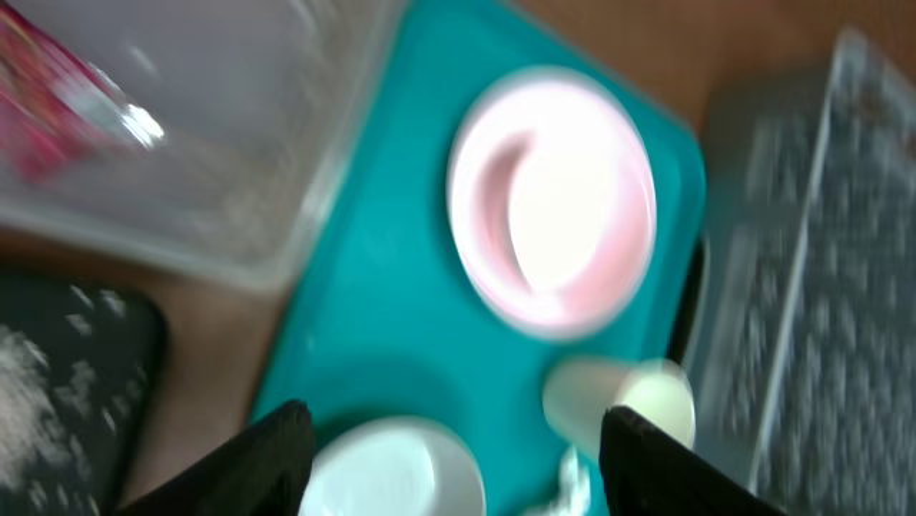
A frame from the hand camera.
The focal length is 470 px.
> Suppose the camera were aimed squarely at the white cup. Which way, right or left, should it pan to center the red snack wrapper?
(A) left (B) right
A
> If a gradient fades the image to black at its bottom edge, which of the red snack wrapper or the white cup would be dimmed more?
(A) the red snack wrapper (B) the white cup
B
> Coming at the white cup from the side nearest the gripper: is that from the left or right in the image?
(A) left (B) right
A
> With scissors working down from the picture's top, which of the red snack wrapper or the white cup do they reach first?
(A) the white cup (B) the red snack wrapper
B
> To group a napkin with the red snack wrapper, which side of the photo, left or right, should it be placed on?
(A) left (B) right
A
